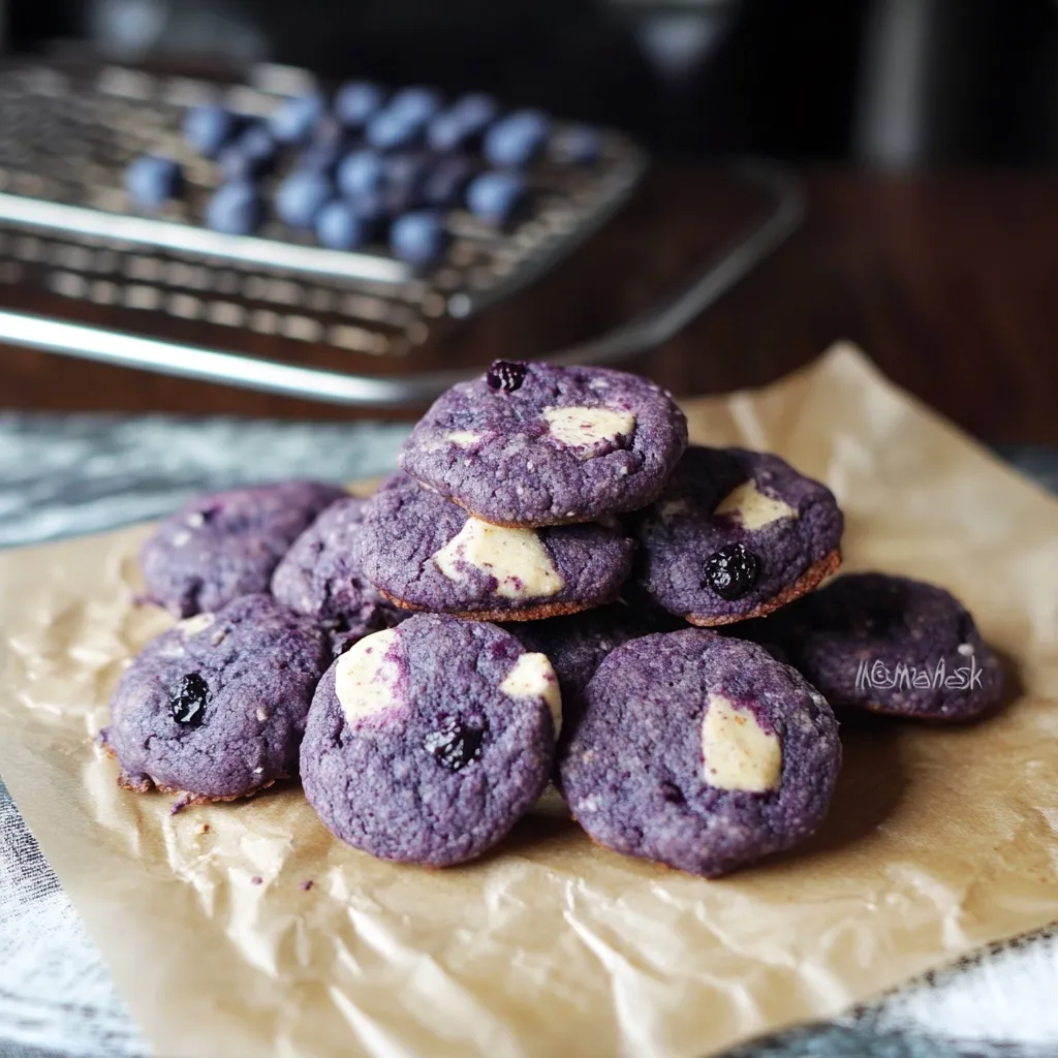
Work out how far the stack of cookies @ (x=534, y=633) is from the white chocolate chunk @ (x=501, y=560). Round it.
Answer:
2 centimeters
In this photo, does the white chocolate chunk @ (x=501, y=560) lie less than 73 centimeters from the point the shot was taken from? (Y/N)
Answer:
Y
Let me know the depth of the purple cookie @ (x=547, y=444). Round it.
Answer:
38 centimeters
Find the distance between the stack of cookies @ (x=534, y=633) and the camera. Round it.
Answer:
40 centimeters
Tell me how far into the scene point (x=835, y=854) sits, measured from the camera. Round it.
Answer:
38 centimeters
I'd like the distance from the camera to point (x=306, y=594). Round it.
Answer:
42 centimeters
How far from the camera would you say point (x=83, y=856) is? Round it.
Answer:
38 centimeters
